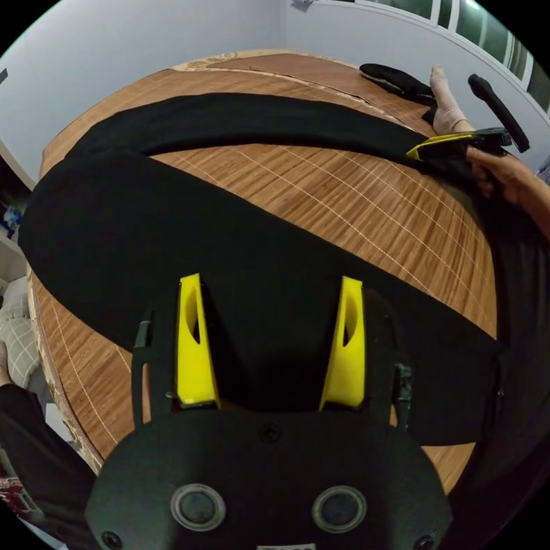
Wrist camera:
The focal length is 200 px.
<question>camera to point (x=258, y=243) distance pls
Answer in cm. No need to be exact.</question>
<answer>21</answer>
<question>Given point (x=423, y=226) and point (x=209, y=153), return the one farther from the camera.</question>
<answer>point (x=209, y=153)</answer>
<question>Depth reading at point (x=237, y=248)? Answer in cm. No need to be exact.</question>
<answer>21</answer>
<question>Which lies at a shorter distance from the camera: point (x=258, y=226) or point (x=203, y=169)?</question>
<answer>point (x=258, y=226)</answer>
